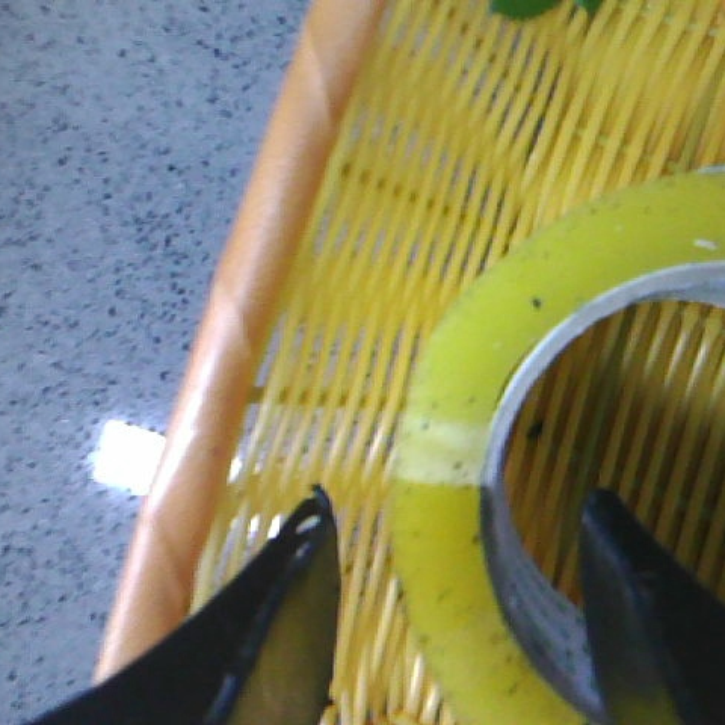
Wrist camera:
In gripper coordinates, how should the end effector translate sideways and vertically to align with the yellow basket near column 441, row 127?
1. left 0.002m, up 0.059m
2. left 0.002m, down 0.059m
1
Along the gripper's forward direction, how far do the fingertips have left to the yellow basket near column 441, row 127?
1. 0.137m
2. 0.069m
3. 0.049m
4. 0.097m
2
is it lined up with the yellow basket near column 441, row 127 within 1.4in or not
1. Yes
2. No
2
